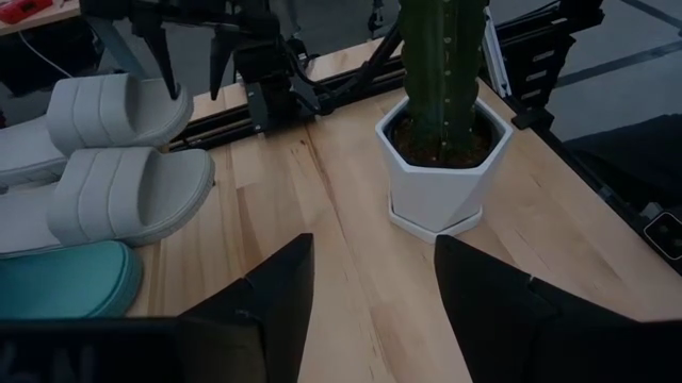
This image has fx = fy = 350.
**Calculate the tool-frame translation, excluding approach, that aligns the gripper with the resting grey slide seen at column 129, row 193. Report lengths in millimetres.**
Left by 208 mm / down by 51 mm.

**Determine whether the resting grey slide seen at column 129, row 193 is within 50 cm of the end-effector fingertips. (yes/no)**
Yes.

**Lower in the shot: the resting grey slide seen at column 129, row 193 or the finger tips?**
The finger tips.

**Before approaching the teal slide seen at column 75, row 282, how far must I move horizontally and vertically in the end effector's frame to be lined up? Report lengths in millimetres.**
Left by 238 mm / down by 113 mm.

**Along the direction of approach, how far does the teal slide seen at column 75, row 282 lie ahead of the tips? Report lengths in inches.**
About 5.9 in.

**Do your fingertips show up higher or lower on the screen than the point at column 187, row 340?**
Higher.

